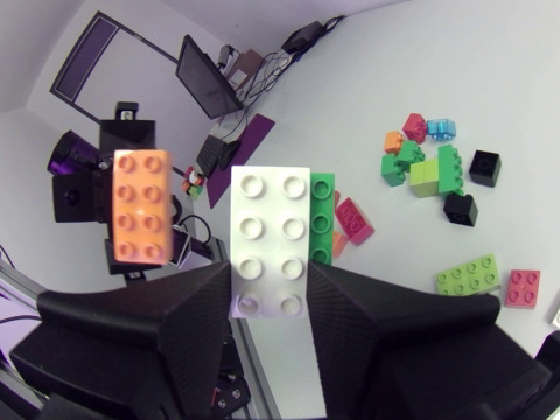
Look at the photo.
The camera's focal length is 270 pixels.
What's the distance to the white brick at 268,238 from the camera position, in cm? In this image, the depth of the white brick at 268,238 is roughly 10.8 cm.
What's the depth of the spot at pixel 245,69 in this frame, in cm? The estimated depth of the spot at pixel 245,69 from the camera is 208.6 cm.
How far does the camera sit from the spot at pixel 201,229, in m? The z-distance from the camera to the spot at pixel 201,229 is 0.832 m.
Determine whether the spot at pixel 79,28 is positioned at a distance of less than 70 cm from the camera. No.
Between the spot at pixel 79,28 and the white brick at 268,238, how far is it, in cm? distance from the white brick at 268,238 to the spot at pixel 79,28 is roughly 321.2 cm
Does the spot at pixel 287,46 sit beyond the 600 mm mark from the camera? Yes.
